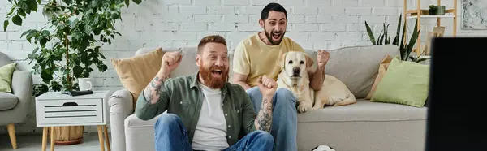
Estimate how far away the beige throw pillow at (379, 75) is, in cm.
334.6
